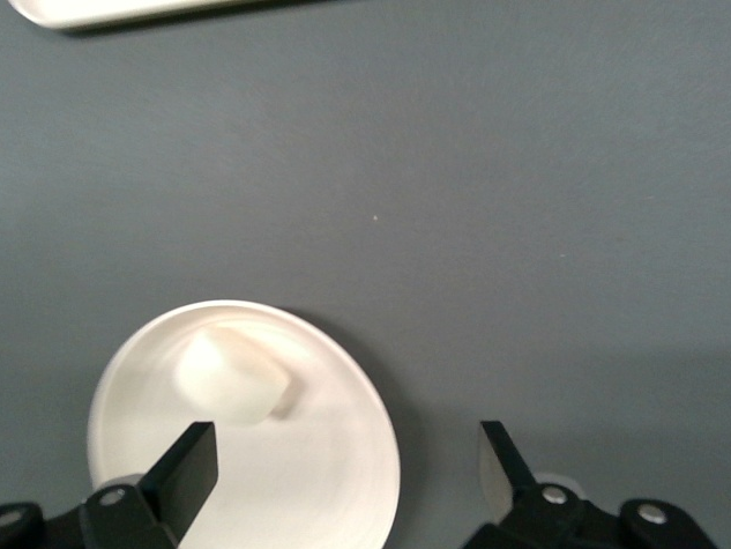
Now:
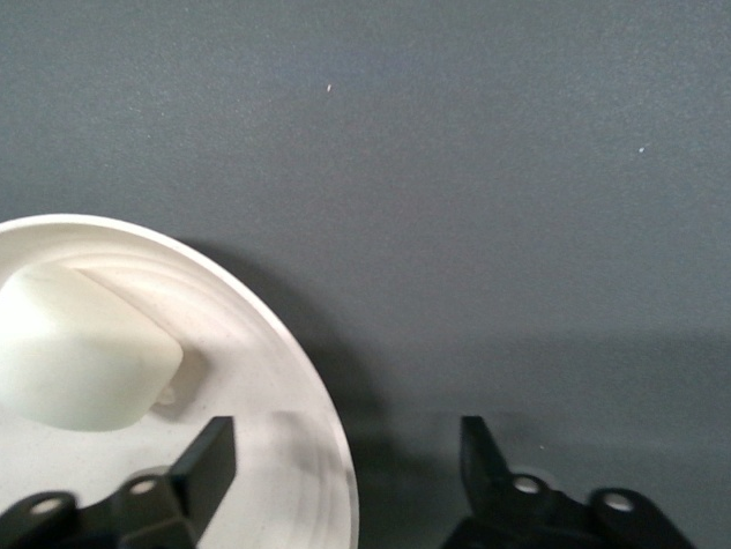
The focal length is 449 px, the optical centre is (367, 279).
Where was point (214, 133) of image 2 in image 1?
[307, 243]
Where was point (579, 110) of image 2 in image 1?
[529, 232]
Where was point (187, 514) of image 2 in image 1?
on the gripper
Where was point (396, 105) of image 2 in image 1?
[419, 229]
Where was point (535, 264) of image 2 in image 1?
[505, 324]
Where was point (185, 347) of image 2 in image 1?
[289, 374]
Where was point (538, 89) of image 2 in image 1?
[504, 220]
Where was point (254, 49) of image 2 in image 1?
[332, 193]
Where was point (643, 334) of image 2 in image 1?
[572, 367]
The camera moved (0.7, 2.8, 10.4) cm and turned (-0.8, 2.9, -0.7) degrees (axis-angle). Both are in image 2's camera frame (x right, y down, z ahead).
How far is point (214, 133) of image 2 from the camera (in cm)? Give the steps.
Match in image 1: (307, 243)
Lens distortion: small
With the camera's turn undone = (307, 243) rotated by (0.8, -2.9, 0.7) degrees = (284, 235)
Shift in y = 235 - 133 = 102 px
Pixels from centre = 235 - 279 = -44 px
Depth = (focal length · move down - pixels from centre · move ahead) / shift = (449 · 2.8 - (-44) · 10.4) / 102 = (1257.2 - (-457.6)) / 102 = 1714.8 / 102 = 16.8 cm
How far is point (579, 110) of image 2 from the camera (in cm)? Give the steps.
Match in image 1: (529, 232)
Lens distortion: small
With the camera's turn undone = (529, 232) rotated by (0.8, -2.9, 0.7) degrees = (505, 228)
Shift in y = 228 - 110 = 118 px
Pixels from centre = 228 - 279 = -51 px
Depth = (focal length · move down - pixels from centre · move ahead) / shift = (449 · 2.8 - (-51) · 10.4) / 118 = (1257.2 - (-530.4)) / 118 = 1787.6 / 118 = 15.1 cm
